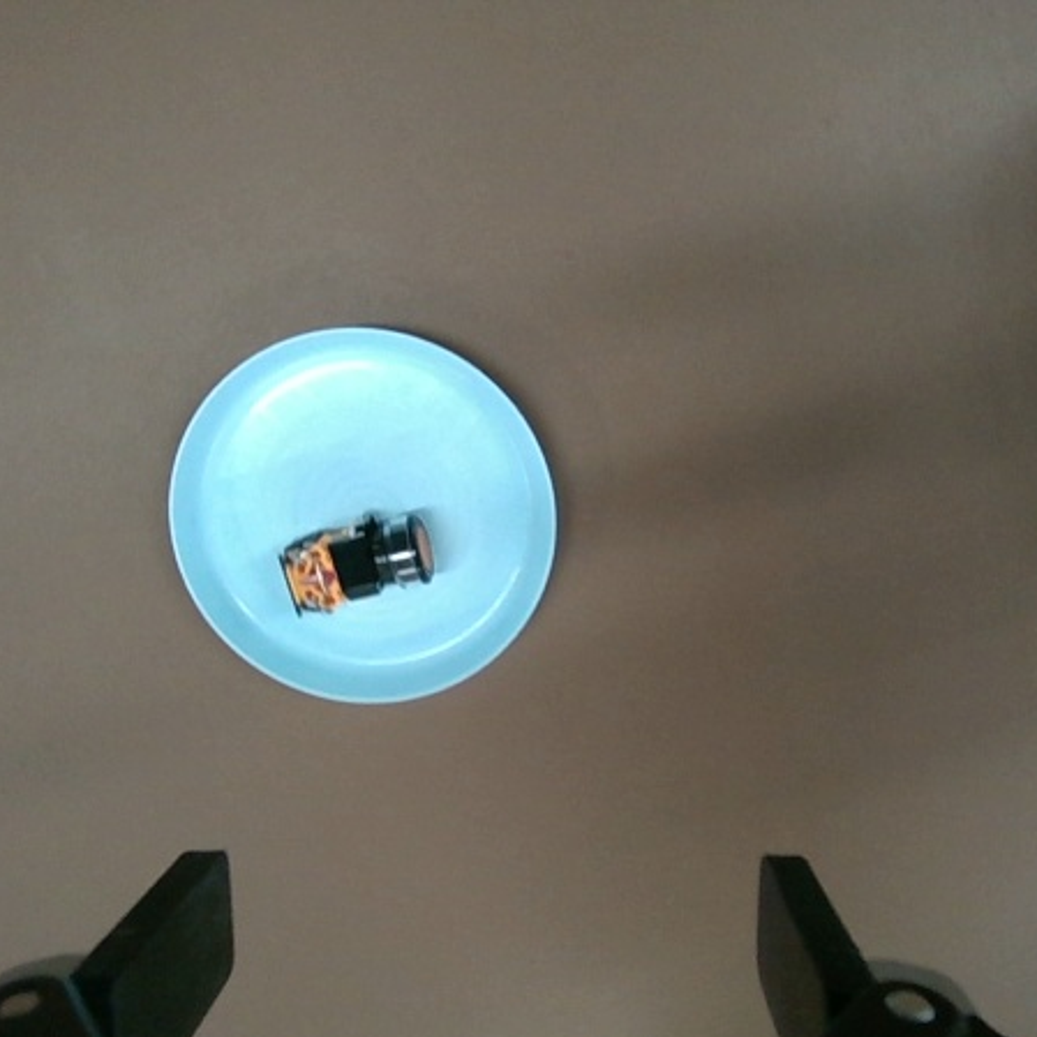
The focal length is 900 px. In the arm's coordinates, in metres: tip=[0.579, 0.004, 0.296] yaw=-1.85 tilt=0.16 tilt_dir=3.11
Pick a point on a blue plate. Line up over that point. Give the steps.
Blue plate: pixel (338, 426)
Spot straight below the gripper: (506, 545)
Offset right in the picture ≈ -0.079 m
Offset up in the picture ≈ 0.062 m
Picture right, in the arm's axes = (cos(yaw), sin(yaw)) = (cos(-1.85), sin(-1.85)) = (-0.276, -0.961)
Picture up, in the arm's axes = (-sin(yaw), cos(yaw)) = (0.961, -0.276)
Move = offset right × picture right + offset up × picture up = -0.079 × (-0.276, -0.961) + 0.062 × (0.961, -0.276) = (0.081, 0.059) m
Goal = tip + move = (0.579, 0.004) + (0.081, 0.059) = (0.660, 0.063) m
Distance to move = √(0.081² + 0.059²) = 0.100 m
Lined up already (within 0.02 m)? 0.100 ≥ 0.02, so no
